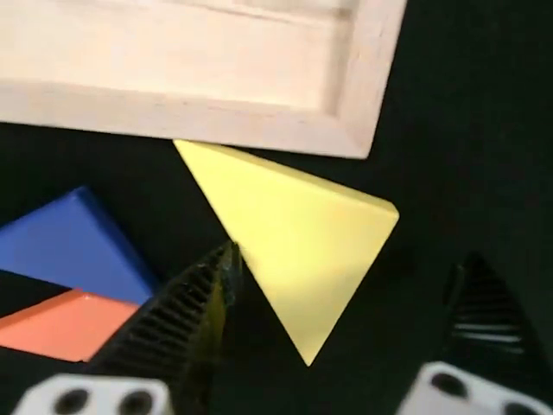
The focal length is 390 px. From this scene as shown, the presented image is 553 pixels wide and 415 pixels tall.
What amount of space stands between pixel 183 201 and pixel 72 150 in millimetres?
36

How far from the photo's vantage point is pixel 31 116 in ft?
0.35

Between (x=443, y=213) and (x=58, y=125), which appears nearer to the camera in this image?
(x=58, y=125)

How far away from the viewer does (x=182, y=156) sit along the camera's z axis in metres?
0.12

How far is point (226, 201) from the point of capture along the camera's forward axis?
12.3cm

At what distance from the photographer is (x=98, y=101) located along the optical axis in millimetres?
108

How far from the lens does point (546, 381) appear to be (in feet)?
0.24

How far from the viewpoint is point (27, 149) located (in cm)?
11.6

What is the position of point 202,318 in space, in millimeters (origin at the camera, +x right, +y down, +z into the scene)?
(-17, 29, 98)

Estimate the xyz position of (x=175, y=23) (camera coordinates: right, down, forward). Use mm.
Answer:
(-25, -46, 101)

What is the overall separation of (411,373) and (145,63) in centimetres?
16.2

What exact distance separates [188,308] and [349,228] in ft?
0.19

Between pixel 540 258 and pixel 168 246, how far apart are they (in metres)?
0.14

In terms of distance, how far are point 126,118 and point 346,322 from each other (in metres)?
0.11

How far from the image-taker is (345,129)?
115 mm

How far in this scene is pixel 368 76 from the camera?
0.356ft

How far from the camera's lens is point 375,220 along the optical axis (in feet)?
0.42

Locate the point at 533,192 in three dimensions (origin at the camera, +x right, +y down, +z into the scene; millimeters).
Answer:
(88, -3, 132)

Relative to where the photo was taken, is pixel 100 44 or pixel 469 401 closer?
pixel 469 401

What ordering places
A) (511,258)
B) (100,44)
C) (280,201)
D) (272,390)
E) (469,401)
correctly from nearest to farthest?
1. (469,401)
2. (100,44)
3. (280,201)
4. (511,258)
5. (272,390)

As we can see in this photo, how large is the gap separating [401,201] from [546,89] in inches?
2.07

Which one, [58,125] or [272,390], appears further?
[272,390]

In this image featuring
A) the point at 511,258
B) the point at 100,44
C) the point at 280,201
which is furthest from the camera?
the point at 511,258
